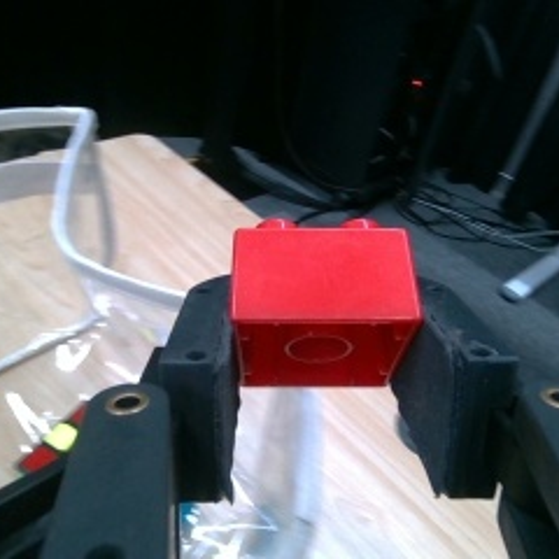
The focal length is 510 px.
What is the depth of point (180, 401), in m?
0.073
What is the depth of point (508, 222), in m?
2.014
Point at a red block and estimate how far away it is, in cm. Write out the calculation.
Location: (324, 294)
Opposite edges: (231, 302), (418, 302)
Span in the image = 418 - 231 = 187 px
Real span: about 3.2 cm
Distance from the camera = focal length * real span / span in the image = 510 * 3.2 / 187 = 8.7 cm
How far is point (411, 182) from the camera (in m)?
1.763
